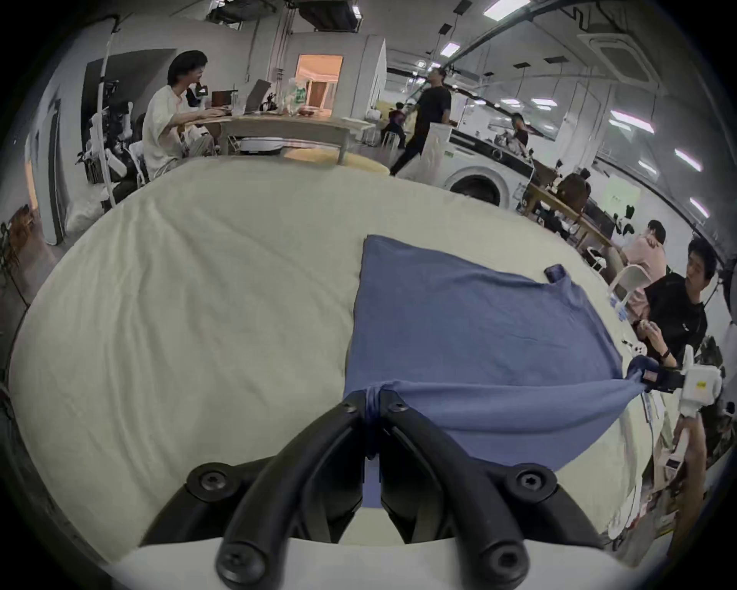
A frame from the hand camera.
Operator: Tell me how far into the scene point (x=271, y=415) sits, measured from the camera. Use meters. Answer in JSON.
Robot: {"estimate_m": 0.158}
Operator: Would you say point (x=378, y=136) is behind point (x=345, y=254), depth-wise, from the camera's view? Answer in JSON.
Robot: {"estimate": true}
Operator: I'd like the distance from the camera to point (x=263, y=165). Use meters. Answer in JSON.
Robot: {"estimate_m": 0.619}
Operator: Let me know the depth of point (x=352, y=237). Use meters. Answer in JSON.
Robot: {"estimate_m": 0.367}
